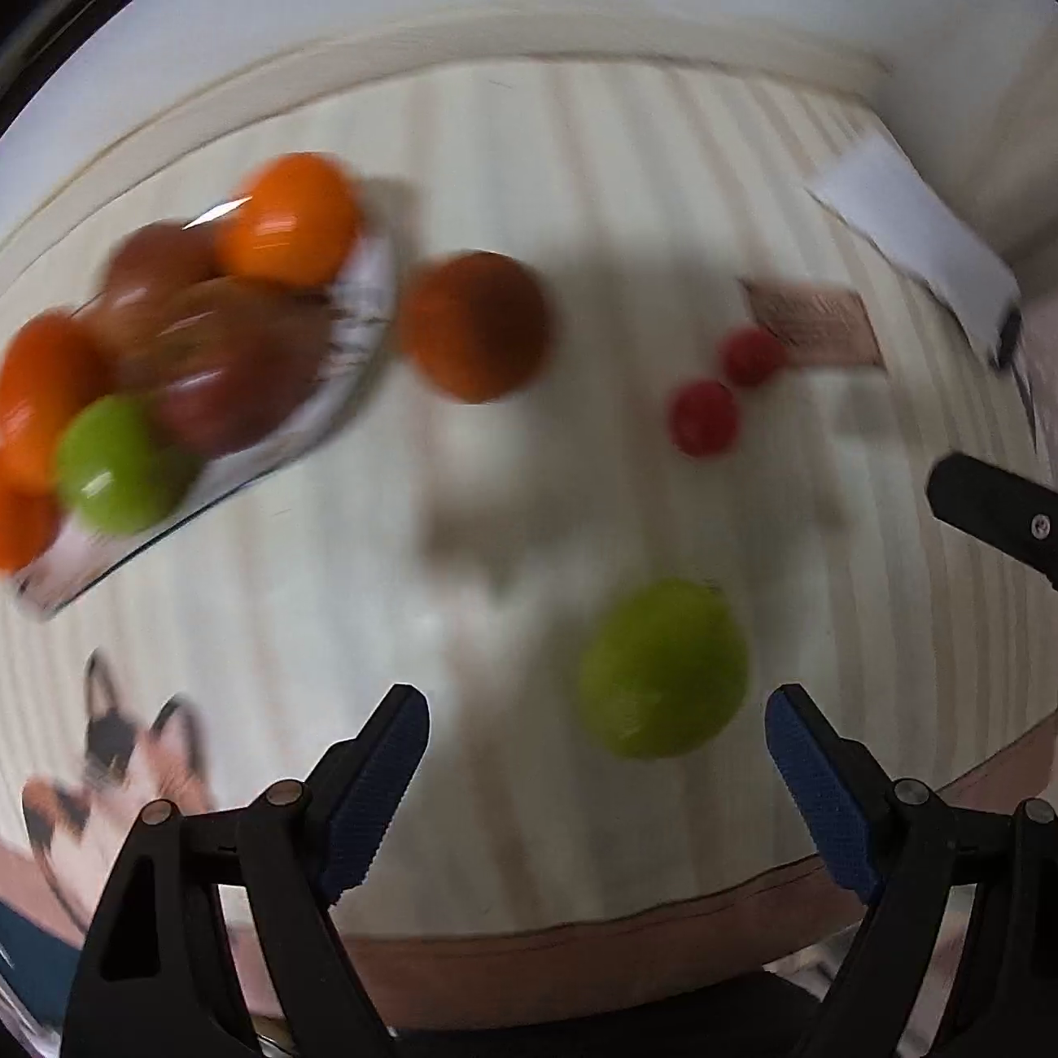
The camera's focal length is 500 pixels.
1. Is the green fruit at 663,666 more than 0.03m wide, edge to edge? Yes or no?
Yes.
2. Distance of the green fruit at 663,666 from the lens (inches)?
5.6in.
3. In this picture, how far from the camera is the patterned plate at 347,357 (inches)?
6.2in.
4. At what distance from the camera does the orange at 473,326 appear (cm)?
14.1cm.
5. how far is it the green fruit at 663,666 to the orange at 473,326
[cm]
11.9cm.
